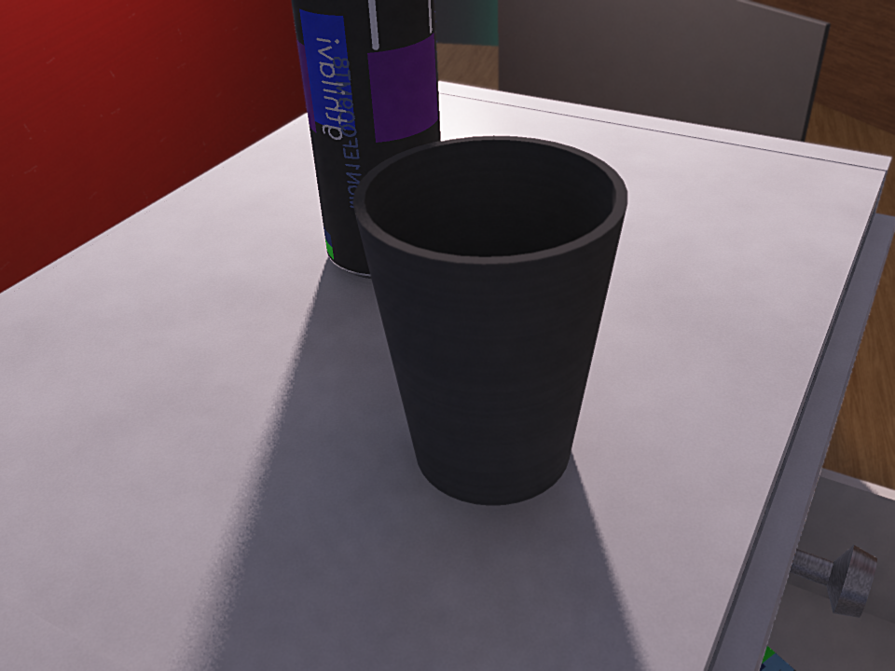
Question: Along the viewing direction, how far away is pixel (621, 470)?
Options: 41.8 cm | 63.6 cm | 18.1 cm | 27.5 cm
Answer: 27.5 cm

Question: Is pixel (598, 388) nearer to the camera than pixel (34, 613), or the other way round?
Options: pixel (598, 388) | pixel (34, 613)
Answer: pixel (34, 613)

Question: Has pixel (488, 103) got more than 110 cm of space between it and the camera?
Options: No | Yes
Answer: No

Question: Determine the distance from pixel (34, 613) to the cup at (491, 318).
Options: 15.2 cm | 29.8 cm
Answer: 15.2 cm

Question: please estimate depth for the cup at (491, 318)
Options: 21.2 cm | 10.1 cm
Answer: 21.2 cm

Question: Is pixel (517, 633) out past 30 cm from the camera?
Options: No | Yes
Answer: No

